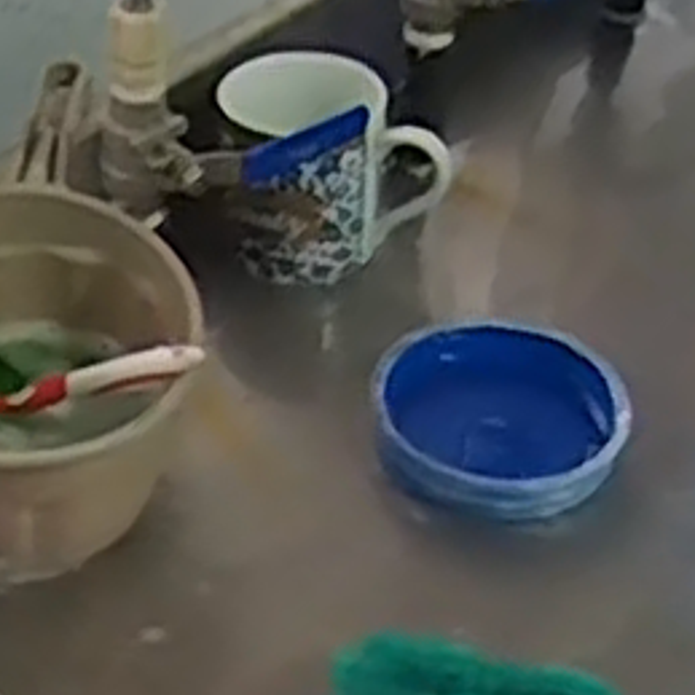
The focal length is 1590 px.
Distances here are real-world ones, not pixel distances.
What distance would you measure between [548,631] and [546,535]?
0.221ft

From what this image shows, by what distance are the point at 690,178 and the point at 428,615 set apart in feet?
1.555

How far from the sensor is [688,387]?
44.40 inches

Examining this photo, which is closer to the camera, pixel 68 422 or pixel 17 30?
pixel 68 422

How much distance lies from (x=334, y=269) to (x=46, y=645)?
0.301m

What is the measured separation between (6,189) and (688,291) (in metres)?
0.526

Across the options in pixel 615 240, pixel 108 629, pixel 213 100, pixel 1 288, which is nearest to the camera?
pixel 108 629

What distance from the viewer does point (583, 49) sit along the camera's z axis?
1166 millimetres

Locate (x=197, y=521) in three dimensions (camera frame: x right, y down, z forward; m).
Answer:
(-0.072, 0.083, 0.753)

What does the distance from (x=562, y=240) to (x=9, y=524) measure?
60.4 cm

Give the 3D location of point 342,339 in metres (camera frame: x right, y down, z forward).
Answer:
(-0.003, -0.004, 0.911)

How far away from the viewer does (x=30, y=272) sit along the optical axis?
0.776m

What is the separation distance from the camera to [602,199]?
114.7 centimetres

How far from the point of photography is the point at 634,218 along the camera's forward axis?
3.690ft

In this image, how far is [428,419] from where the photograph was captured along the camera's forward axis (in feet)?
2.798

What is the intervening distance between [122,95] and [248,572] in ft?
0.747

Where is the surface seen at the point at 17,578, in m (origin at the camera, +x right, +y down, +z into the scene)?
(-0.150, 0.105, 0.709)

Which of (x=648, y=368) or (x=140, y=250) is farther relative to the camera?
(x=648, y=368)

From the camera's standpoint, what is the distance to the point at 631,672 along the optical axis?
0.717 meters

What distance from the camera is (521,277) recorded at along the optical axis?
4.053 feet

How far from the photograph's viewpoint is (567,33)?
1.160 m

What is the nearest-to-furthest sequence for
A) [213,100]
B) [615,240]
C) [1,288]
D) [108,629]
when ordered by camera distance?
1. [108,629]
2. [1,288]
3. [213,100]
4. [615,240]

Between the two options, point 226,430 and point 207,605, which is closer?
point 207,605
